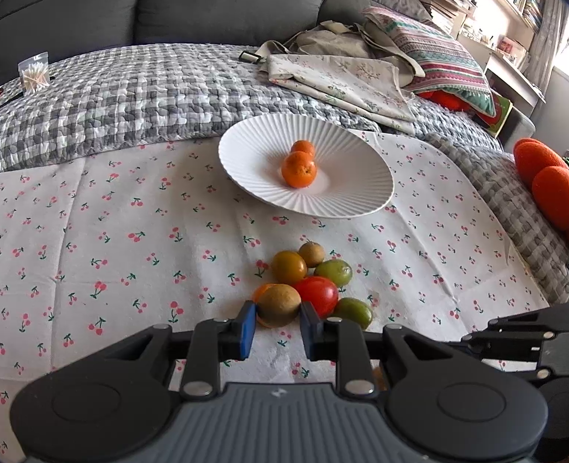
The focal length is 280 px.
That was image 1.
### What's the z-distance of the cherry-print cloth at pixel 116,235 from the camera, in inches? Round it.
9 inches

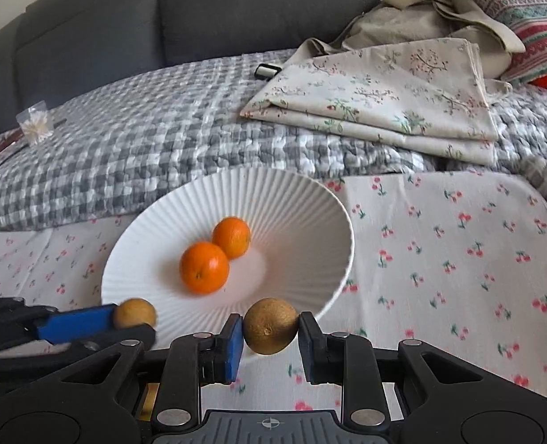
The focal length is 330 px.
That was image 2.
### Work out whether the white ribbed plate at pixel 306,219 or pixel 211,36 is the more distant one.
Pixel 211,36

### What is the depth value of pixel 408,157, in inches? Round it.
13 inches

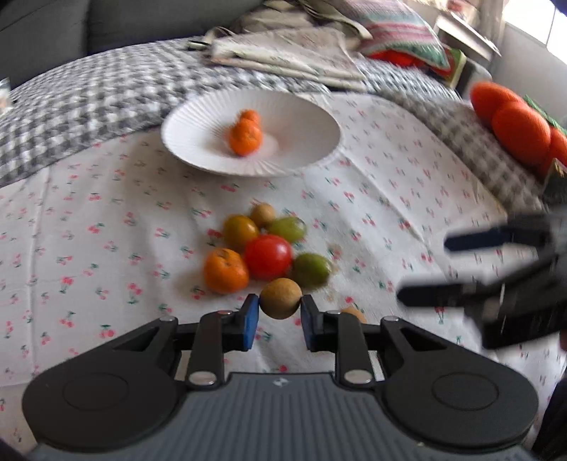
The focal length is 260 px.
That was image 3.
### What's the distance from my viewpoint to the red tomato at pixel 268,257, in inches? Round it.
8 inches

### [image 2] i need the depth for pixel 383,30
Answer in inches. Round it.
19 inches

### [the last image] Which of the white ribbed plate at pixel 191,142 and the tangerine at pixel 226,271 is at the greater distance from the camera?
The white ribbed plate

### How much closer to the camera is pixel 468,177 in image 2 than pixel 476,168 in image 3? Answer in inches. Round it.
2 inches

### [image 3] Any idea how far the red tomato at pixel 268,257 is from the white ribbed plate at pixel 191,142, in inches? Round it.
7 inches

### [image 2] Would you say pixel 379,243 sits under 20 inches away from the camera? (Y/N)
Y

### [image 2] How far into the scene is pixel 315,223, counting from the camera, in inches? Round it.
11 inches

